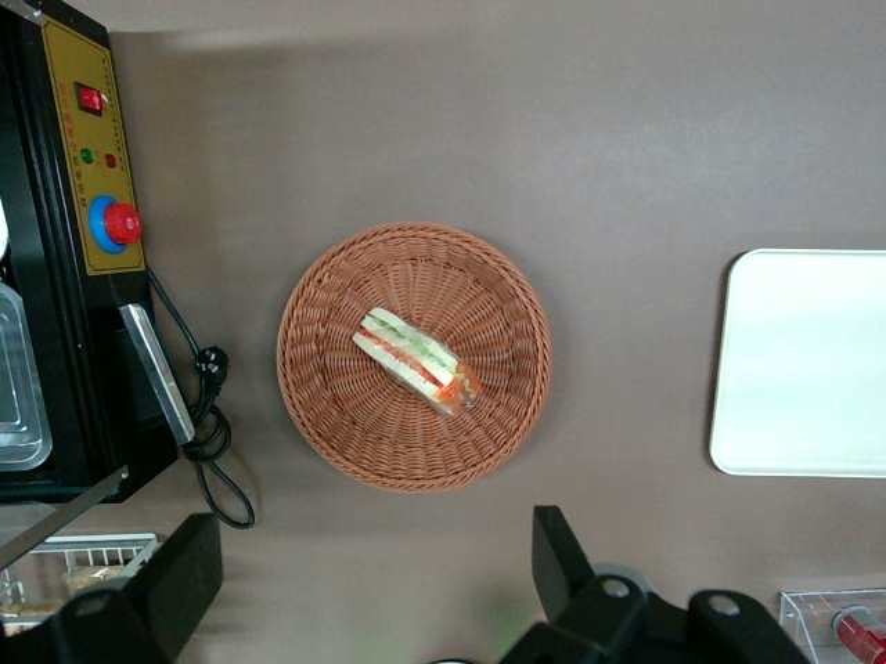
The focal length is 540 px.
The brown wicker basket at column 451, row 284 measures 291mm across.
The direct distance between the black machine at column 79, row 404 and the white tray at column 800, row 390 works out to 763mm.
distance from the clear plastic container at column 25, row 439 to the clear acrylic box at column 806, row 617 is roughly 912mm
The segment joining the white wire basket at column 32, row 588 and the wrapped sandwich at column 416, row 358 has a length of 614mm.
